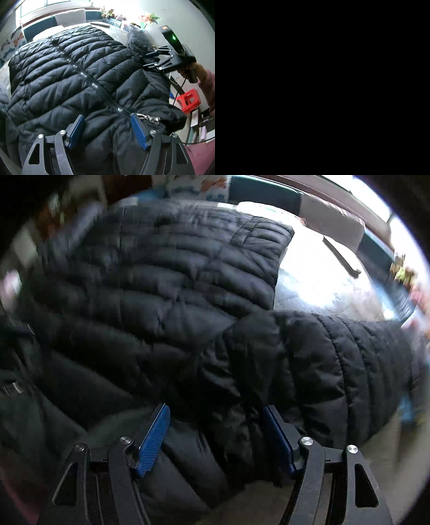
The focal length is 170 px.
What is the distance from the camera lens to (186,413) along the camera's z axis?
12.0 centimetres

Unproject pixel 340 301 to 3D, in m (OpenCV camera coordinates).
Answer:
(0.237, -0.097, 0.246)

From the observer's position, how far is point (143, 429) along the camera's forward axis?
0.253 feet

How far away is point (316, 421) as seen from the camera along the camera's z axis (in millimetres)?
94

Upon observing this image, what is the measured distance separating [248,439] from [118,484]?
8.5 centimetres

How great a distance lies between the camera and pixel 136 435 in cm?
7.1

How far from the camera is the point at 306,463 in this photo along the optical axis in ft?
0.163

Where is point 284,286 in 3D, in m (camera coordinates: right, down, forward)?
(0.112, -0.105, 0.243)

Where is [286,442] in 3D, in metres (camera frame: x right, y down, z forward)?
(0.035, 0.045, 0.067)

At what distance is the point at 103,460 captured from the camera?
5.1 cm

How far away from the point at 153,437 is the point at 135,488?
37 millimetres

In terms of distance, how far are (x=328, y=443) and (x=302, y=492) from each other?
0.072 metres

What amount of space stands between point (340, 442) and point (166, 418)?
4.99 inches

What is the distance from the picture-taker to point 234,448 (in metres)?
0.097

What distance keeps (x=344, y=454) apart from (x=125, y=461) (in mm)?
99

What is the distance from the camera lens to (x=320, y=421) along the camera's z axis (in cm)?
9.3

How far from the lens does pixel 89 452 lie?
5.3cm
